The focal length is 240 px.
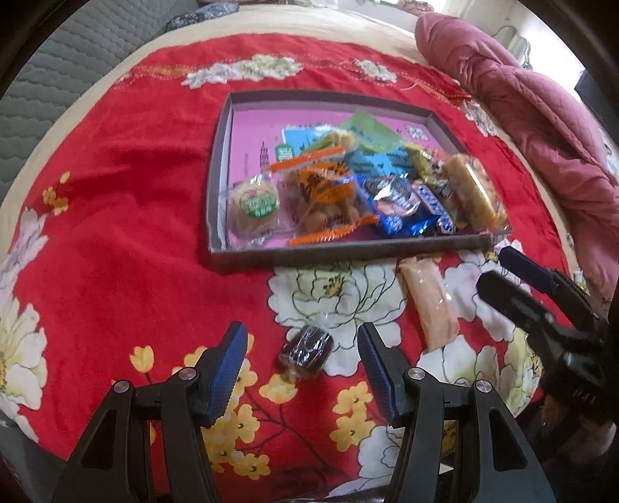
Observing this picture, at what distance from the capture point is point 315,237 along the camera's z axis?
16.7 cm

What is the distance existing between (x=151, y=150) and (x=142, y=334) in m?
0.180

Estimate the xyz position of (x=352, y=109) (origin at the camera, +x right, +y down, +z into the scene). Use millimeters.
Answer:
(66, -213, 273)

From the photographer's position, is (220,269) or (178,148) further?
(178,148)

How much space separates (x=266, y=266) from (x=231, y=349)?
73 mm

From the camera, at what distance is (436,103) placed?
33.0 centimetres

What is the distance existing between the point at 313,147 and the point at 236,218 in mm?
105

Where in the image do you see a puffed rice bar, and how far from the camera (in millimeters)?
[469, 192], 178 millimeters

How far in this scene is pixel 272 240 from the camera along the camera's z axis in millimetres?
171

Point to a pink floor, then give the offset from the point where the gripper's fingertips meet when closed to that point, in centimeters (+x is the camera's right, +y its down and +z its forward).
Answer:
[248, 137], offset (-6.0, -17.3, 9.8)

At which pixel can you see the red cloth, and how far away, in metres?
(115, 193), 0.184 metres

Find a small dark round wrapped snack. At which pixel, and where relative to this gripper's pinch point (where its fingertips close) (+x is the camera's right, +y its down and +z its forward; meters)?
(306,351), offset (0.001, 0.017, 0.006)

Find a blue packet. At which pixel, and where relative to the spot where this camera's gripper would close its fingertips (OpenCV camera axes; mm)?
[391, 208], offset (68, -79, 44)

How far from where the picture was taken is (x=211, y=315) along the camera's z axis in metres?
0.147

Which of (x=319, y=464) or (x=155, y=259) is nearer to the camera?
(x=319, y=464)

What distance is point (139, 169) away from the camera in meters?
0.188

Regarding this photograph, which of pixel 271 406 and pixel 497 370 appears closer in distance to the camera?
pixel 271 406

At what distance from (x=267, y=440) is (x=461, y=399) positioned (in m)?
0.112

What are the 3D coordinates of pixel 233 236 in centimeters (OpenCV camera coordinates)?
(-5.2, -2.1, 17.0)

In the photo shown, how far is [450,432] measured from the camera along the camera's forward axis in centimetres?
12.9

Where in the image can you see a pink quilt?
[542,124]

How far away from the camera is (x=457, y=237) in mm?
170

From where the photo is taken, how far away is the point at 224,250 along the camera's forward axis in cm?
14.0
